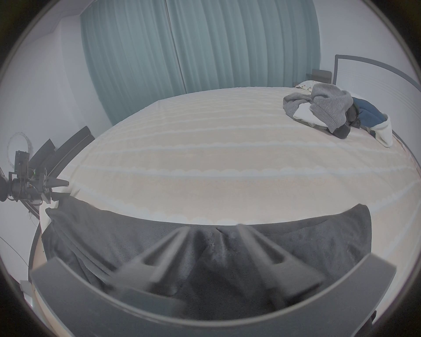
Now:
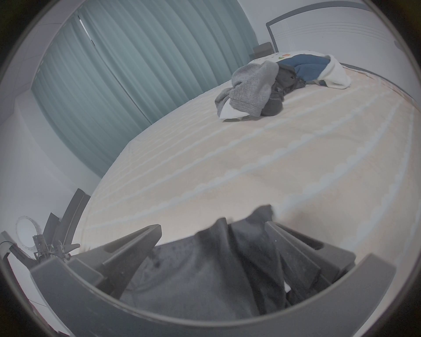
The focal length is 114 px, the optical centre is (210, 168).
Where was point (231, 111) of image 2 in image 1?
[309, 115]
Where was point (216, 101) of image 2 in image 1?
[285, 99]
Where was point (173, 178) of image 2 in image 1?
[243, 148]
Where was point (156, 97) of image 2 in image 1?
[202, 70]
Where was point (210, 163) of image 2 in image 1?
[293, 151]
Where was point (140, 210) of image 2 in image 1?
[185, 169]
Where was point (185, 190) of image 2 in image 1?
[267, 166]
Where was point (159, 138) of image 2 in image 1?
[206, 106]
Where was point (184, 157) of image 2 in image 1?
[255, 133]
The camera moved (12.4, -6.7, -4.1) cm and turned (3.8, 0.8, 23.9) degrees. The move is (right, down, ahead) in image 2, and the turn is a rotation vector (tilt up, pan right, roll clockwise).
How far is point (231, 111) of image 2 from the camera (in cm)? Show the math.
Match in image 1: (309, 115)
Lens distortion: too large to triangulate
Depth by eye ≈ 27.3 cm
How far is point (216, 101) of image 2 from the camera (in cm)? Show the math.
Match in image 1: (285, 99)
Lens distortion: too large to triangulate
Depth by eye ≈ 38.3 cm
